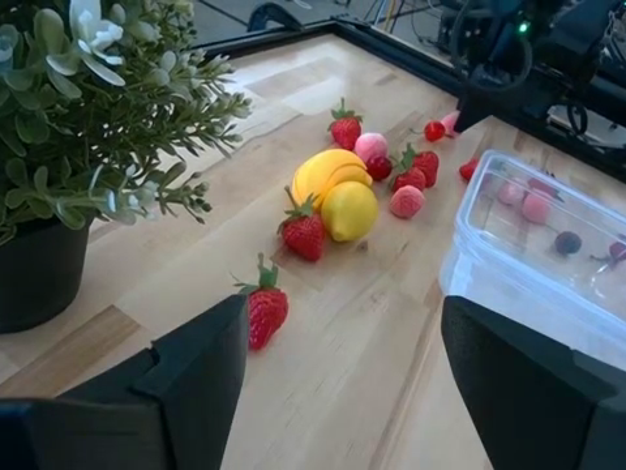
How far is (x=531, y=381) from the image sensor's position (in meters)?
0.07

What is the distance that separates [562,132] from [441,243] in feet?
1.65

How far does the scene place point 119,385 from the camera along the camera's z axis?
0.198 feet

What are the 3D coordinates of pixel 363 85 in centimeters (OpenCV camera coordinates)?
(6.6, -19.6, 55.7)

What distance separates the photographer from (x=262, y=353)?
0.22m

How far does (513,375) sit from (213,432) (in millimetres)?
56

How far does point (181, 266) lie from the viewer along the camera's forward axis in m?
0.25

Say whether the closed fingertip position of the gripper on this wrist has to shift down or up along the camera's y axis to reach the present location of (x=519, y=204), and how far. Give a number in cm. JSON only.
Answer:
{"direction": "up", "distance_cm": 4.9}

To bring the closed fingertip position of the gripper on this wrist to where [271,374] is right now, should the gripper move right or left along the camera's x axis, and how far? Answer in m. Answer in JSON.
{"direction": "left", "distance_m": 0.030}

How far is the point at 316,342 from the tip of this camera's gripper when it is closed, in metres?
0.13

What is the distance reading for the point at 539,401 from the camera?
0.227ft

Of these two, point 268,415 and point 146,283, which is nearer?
point 268,415

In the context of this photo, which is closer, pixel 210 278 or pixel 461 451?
pixel 461 451

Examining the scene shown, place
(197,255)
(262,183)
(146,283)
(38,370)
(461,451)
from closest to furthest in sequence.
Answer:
(38,370)
(461,451)
(146,283)
(197,255)
(262,183)

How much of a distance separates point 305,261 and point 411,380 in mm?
97

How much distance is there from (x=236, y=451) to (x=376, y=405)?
0.07 metres

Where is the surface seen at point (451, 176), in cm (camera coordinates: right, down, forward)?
(13.7, -5.7, 41.9)

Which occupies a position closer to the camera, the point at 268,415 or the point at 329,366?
the point at 268,415

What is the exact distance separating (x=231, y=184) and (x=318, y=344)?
0.462 feet

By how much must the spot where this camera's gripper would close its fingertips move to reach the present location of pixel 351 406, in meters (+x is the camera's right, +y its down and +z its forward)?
(0.011, 0.067, 0.105)

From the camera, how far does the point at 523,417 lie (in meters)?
0.07

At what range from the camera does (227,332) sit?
8.4 cm

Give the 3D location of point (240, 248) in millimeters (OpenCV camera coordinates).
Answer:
(-47, 9, 271)

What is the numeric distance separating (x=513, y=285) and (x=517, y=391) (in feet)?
0.81

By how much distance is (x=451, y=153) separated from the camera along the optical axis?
496 mm

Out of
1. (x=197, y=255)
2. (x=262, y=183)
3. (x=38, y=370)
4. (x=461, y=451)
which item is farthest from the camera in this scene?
(x=262, y=183)

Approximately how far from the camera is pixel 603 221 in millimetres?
404
